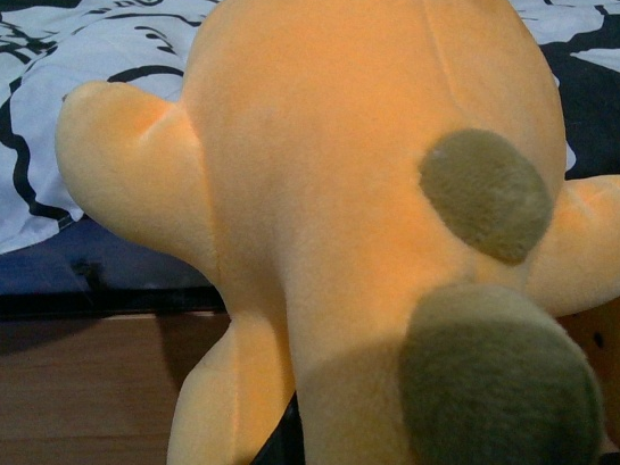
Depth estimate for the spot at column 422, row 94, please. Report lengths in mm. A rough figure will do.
Roughly 77 mm.
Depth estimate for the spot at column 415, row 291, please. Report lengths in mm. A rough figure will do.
Roughly 60 mm.
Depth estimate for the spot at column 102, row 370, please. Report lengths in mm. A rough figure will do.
Roughly 300 mm.
